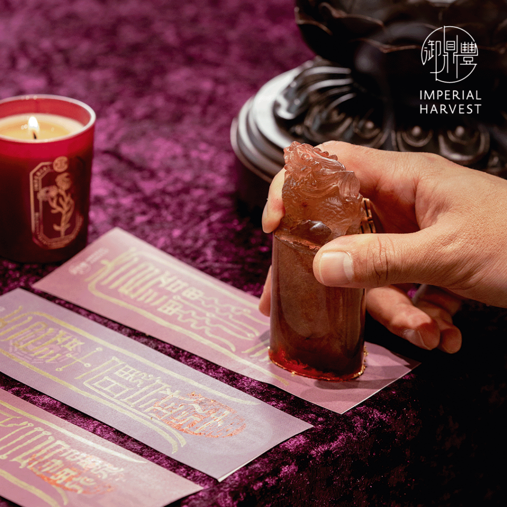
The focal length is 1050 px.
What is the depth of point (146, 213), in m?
0.61
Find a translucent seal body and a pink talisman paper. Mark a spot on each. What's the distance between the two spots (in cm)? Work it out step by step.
Translucent seal body: at (295, 288), depth ≈ 45.6 cm
Pink talisman paper: at (198, 316), depth ≈ 51.8 cm
Difference in the image plane ≈ 4.8 cm
Depth difference = 51.8 - 45.6 = 6.2 cm
Straight-line distance = √(difference in the image plane² + depth difference²) = √(4.8² + 6.2²) = 7.8 cm
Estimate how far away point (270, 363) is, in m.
0.49
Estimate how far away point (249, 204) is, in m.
0.61
